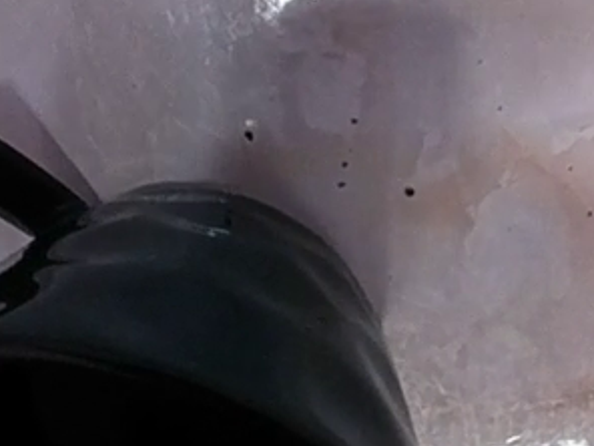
Question: The surface at (358, 139) — depth? [millimeters]
Answer: Approx. 141 mm

Question: The surface at (129, 121) — depth? [millimeters]
Answer: Approx. 142 mm

Question: The surface at (163, 45) — depth? [millimeters]
Answer: Approx. 138 mm

Question: The surface at (43, 183) — depth? [millimeters]
Answer: Approx. 141 mm

Question: The surface at (404, 111) — depth? [millimeters]
Answer: Approx. 139 mm

Question: The surface at (161, 53) — depth? [millimeters]
Answer: Approx. 138 mm

